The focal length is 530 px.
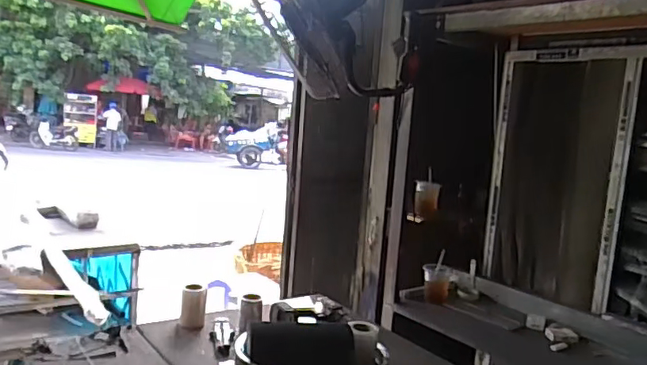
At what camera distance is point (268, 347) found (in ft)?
5.122

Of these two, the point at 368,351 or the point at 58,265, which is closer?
the point at 368,351

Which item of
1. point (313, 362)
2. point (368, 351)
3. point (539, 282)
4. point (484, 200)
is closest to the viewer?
point (368, 351)

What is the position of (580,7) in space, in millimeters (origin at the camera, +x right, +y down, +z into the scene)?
(794, -541, 1650)

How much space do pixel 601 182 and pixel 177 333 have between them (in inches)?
68.03

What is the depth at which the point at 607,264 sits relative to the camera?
210.0cm

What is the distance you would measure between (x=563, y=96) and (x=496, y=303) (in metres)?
0.974

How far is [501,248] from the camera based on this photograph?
2.550m

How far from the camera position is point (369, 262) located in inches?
111.65

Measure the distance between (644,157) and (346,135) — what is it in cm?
140.3

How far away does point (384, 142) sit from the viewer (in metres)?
2.709

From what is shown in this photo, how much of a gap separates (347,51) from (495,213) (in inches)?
46.63

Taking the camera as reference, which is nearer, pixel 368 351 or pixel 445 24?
pixel 368 351

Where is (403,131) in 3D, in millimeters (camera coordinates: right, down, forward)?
(341, -219, 2283)

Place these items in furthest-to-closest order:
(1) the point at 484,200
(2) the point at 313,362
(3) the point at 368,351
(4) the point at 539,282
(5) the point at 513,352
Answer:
(1) the point at 484,200 → (4) the point at 539,282 → (5) the point at 513,352 → (2) the point at 313,362 → (3) the point at 368,351

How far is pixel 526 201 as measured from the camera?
243.8 centimetres

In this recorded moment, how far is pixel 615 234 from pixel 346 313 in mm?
1186

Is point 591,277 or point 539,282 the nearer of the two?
point 591,277

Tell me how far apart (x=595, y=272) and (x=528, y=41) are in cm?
109.6

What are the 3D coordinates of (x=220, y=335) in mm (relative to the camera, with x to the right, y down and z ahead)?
(-282, 419, 1463)

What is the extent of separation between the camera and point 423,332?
2.223 m

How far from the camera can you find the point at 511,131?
2.502m

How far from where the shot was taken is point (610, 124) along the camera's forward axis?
2.128m
